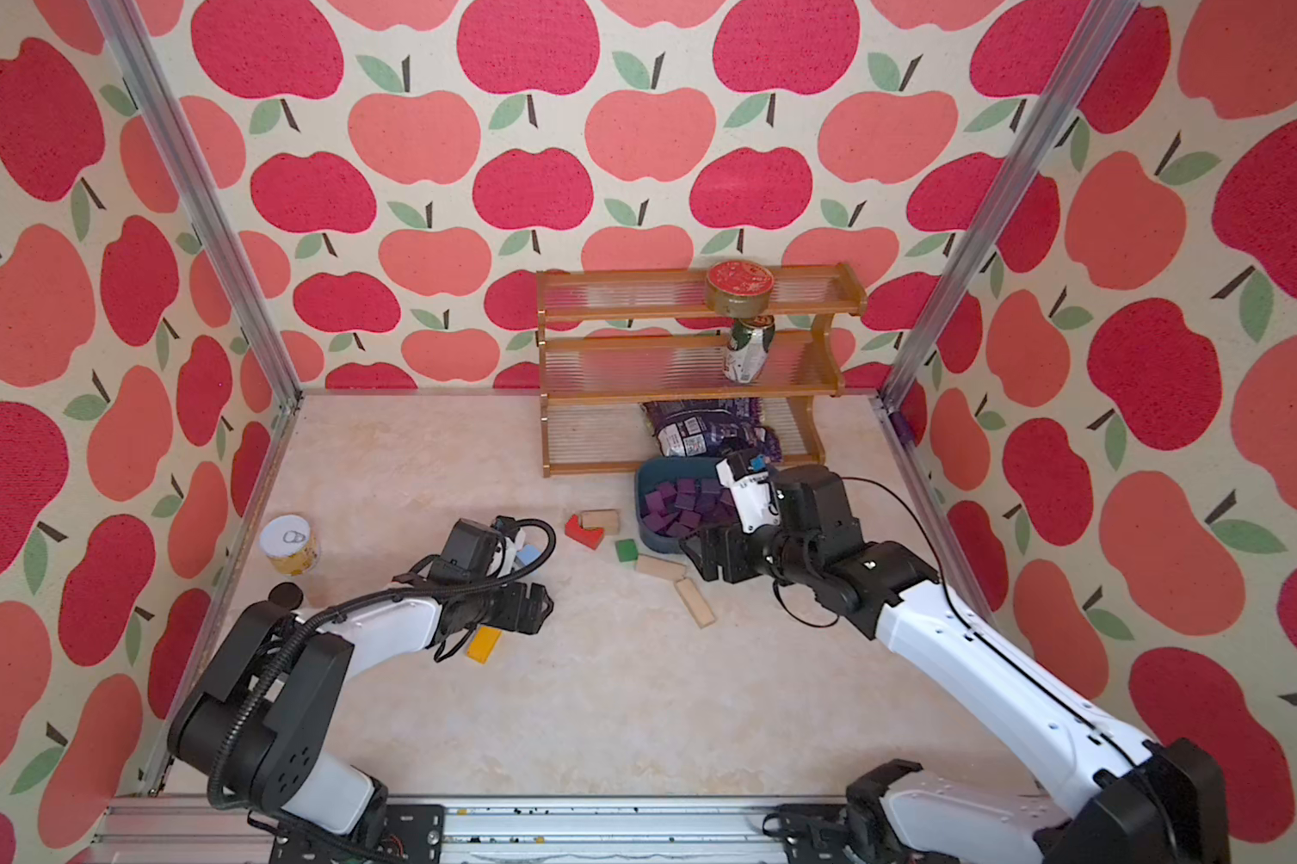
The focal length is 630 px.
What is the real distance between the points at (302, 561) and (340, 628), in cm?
49.3
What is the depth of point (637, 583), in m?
0.978
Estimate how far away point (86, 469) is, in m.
0.732
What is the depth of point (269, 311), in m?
1.125
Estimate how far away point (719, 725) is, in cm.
84.6
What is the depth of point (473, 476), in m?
1.106
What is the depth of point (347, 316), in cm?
113.6
